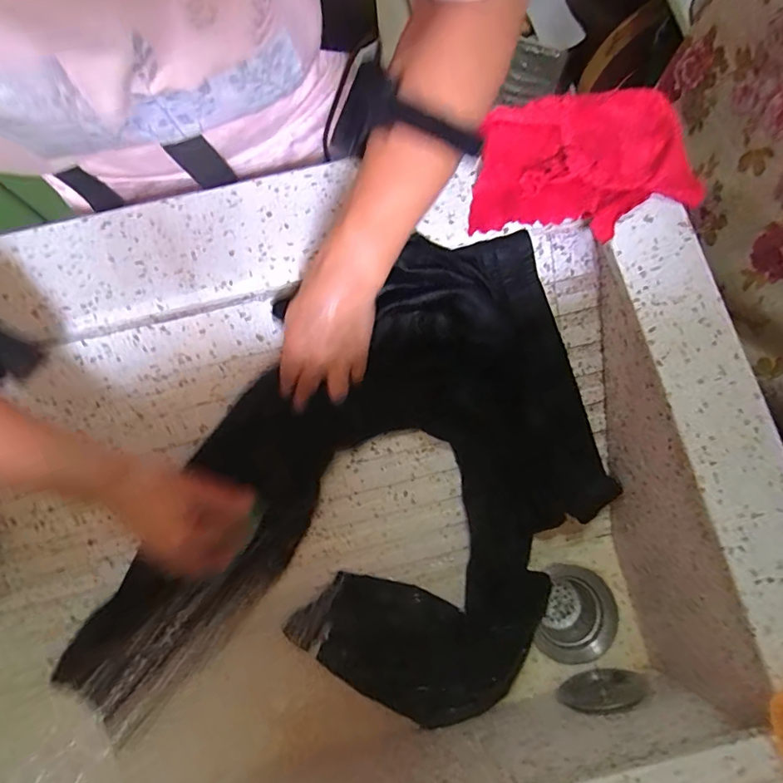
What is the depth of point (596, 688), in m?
0.50
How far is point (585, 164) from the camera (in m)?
0.43
